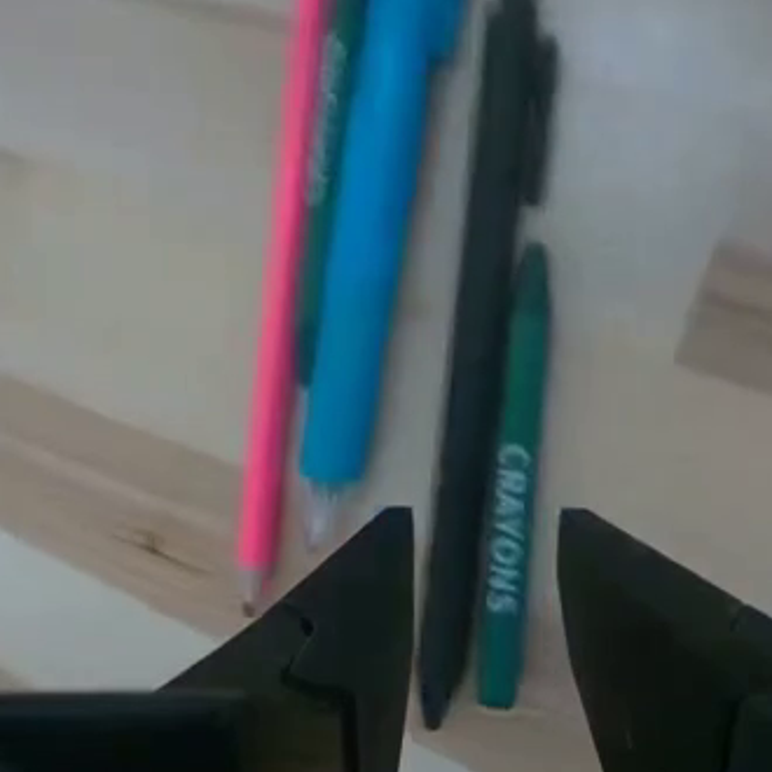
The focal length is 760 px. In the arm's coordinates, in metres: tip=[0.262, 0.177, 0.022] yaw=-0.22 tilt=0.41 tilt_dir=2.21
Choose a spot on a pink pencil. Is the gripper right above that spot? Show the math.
Pink pencil: pixel (281, 286)
Spot straight below the gripper: (526, 492)
Gap right in the picture ≈ -0.052 m
Gap up in the picture ≈ 0.039 m
Picture right, in the arm's axes = (cos(yaw), sin(yaw)) = (cos(-0.22), sin(-0.22)) = (0.976, -0.218)
Picture up, in the arm's axes = (-sin(yaw), cos(yaw)) = (0.218, 0.976)
Move = gap right × picture right + gap up × picture up = -0.052 × (0.976, -0.218) + 0.039 × (0.218, 0.976) = (-0.042, 0.049) m
Goal = tip + move = (0.262, 0.177) + (-0.042, 0.049) = (0.220, 0.226) m
Distance to move = √((-0.042)² + 0.049²) = 0.065 m
Lined up (within 0.02 m)? 0.065 ≥ 0.02, so no
